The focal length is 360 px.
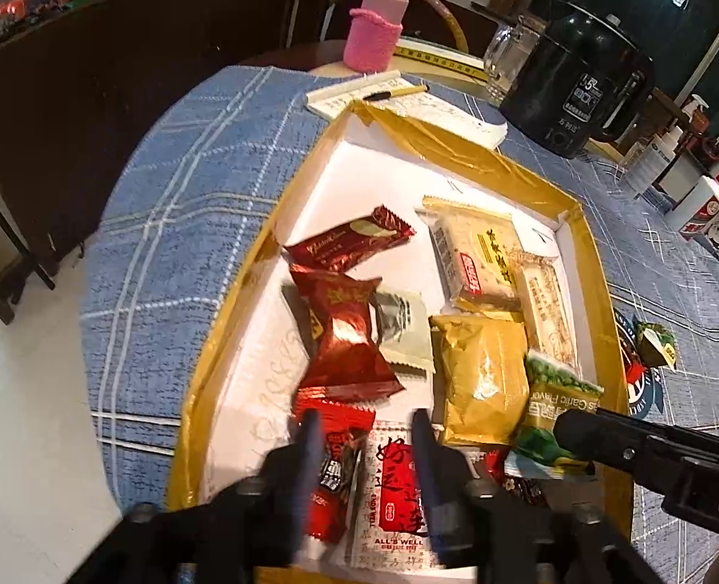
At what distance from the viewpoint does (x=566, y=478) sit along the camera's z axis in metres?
0.139

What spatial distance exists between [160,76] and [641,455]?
1.379 metres

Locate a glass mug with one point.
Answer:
[507, 56]

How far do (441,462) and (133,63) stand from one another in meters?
1.258

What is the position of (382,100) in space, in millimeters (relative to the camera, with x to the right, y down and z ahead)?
(26, -224, 376)

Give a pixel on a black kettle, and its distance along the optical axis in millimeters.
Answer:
(577, 91), 373 millimeters

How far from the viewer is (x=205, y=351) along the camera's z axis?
0.412 ft

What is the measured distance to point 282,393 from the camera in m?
0.164

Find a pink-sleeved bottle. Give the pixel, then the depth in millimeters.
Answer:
(373, 33), 451 millimeters

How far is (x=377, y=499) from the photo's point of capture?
137 mm

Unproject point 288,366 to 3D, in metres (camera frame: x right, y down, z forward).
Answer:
(-0.035, 0.037, 0.173)

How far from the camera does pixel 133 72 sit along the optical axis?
80.0cm

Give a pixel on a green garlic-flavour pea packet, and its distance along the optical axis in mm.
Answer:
[554, 407], 157 mm

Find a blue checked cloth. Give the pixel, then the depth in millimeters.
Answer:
(180, 191), 250 millimeters

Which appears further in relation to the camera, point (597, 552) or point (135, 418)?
point (135, 418)

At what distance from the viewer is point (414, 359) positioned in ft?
0.580

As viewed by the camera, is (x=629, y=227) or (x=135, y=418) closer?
(x=135, y=418)

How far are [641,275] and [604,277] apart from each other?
0.200 metres

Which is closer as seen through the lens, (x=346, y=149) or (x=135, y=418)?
(x=135, y=418)

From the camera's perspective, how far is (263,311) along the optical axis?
0.186m

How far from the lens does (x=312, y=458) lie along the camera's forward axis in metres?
0.096

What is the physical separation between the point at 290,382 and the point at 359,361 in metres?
0.037

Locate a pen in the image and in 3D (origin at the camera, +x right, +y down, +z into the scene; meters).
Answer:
[410,90], at (0.064, -0.258, 0.404)
